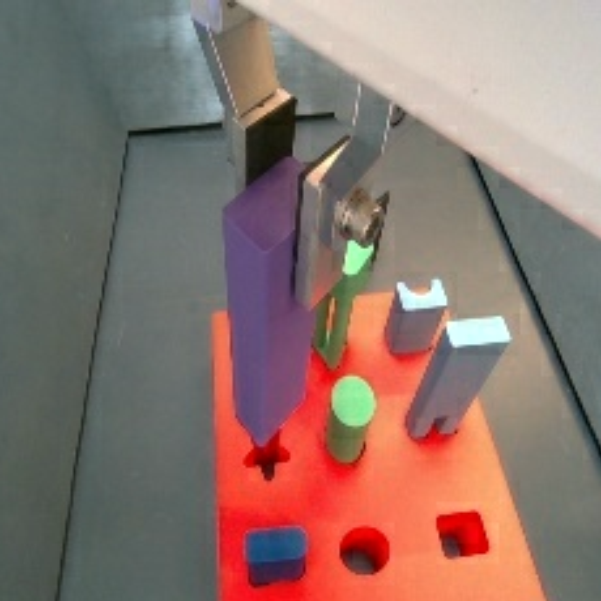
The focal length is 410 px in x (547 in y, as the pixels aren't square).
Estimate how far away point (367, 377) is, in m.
0.367
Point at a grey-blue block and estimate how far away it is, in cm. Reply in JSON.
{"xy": [469, 351], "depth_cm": 26.4}
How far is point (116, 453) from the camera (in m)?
0.393
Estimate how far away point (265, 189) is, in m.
0.140
